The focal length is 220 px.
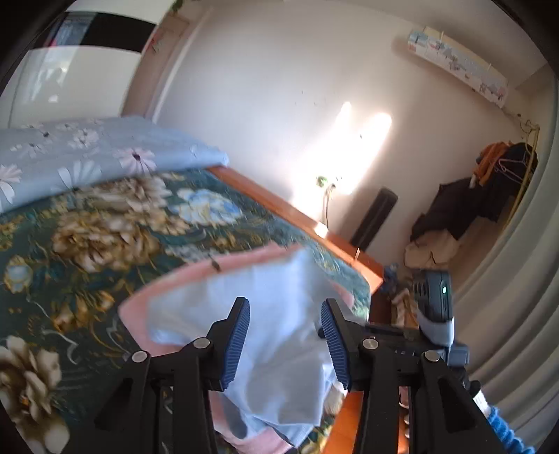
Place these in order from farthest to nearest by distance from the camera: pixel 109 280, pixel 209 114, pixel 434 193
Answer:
pixel 209 114
pixel 434 193
pixel 109 280

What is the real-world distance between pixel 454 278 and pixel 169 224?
1660 millimetres

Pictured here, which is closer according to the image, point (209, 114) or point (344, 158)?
point (344, 158)

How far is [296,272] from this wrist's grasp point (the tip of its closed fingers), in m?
0.158

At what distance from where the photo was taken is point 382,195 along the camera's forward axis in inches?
51.05

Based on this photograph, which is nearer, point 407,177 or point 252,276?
point 252,276

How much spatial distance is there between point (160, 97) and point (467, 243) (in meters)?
4.045

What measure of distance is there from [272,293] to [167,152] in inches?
23.98

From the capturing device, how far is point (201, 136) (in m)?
2.178

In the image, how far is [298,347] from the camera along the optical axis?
20.2cm

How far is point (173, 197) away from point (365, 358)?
572mm

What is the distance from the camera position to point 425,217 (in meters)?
1.310

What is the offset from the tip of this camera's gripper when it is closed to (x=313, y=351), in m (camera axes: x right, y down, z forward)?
(0.032, 0.075, 0.070)

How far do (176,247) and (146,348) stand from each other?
23.5cm

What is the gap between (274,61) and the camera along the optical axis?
5.089 feet

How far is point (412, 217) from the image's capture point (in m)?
1.480

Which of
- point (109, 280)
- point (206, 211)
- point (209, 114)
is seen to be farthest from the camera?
point (209, 114)

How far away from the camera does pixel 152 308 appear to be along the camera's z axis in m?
0.185

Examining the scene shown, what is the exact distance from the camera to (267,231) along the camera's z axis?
575 mm

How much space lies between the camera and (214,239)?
1.470 feet

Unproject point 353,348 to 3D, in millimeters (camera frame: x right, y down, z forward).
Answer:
(29, 43, 79)

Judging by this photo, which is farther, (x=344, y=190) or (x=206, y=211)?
(x=344, y=190)

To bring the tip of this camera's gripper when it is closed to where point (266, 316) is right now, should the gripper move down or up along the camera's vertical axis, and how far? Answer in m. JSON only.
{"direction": "down", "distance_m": 0.040}

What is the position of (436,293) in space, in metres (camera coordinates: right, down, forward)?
(0.153, 0.049, 0.171)

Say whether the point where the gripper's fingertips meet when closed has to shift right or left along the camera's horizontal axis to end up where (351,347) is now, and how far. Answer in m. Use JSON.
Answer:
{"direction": "right", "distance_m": 0.029}

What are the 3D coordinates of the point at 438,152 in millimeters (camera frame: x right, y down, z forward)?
(1219, -724, 1233)

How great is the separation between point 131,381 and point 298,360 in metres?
0.167
